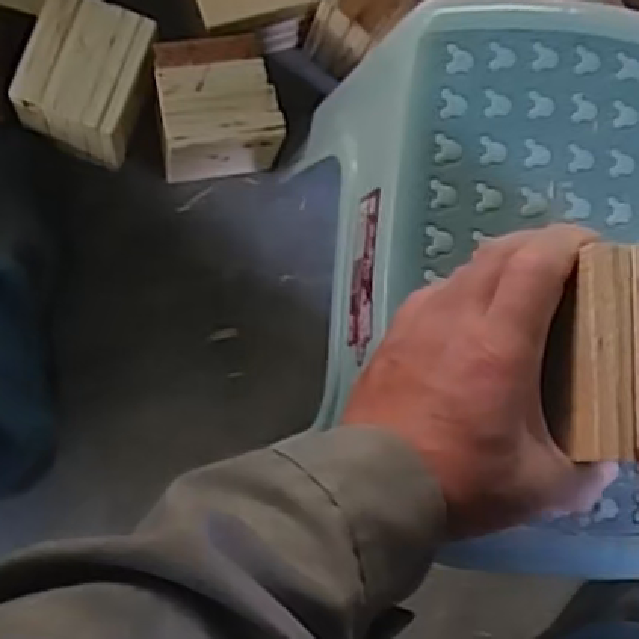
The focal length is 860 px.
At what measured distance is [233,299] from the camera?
0.75m

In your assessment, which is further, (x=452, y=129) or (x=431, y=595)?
(x=431, y=595)

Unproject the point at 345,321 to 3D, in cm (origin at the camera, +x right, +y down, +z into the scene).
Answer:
(1.5, 0.1, 49.8)

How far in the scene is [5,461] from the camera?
1.683 ft

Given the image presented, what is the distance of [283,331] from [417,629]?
0.28 metres

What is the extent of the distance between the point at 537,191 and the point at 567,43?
0.08 m

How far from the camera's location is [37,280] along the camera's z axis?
657 mm

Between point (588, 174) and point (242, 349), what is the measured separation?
0.36 m

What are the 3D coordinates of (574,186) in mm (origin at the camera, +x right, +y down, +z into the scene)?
(135, -70, 465)

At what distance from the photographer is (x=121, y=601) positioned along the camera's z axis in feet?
0.86

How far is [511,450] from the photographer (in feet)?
1.19

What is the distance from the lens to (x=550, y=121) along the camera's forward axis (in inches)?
18.45

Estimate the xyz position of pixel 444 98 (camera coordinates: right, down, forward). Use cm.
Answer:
(6.5, -11.3, 45.7)

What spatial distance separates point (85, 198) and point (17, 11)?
144 millimetres

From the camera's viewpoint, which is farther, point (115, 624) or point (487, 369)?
point (487, 369)

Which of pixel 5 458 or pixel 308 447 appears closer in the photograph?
pixel 308 447

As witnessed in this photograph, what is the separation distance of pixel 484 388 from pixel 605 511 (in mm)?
139

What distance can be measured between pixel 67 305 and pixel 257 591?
0.46 meters

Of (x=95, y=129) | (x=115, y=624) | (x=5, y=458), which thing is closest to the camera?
(x=115, y=624)

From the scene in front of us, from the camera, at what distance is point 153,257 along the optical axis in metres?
0.72

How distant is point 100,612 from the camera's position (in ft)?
0.84

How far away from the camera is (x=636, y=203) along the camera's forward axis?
473 mm

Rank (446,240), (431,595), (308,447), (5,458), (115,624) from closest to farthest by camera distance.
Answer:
(115,624)
(308,447)
(446,240)
(5,458)
(431,595)
